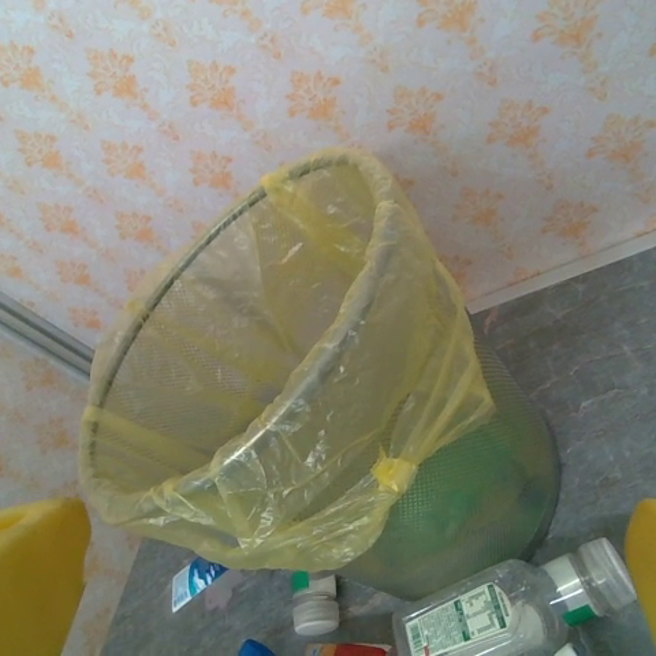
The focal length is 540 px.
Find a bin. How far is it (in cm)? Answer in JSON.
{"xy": [325, 397], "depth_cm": 23.3}
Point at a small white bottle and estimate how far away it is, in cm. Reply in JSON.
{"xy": [315, 606], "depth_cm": 46.6}
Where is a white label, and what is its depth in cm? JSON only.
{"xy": [489, 623], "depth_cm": 34.2}
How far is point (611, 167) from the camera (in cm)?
50.3
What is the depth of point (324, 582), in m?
0.483
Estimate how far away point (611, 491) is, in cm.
40.3
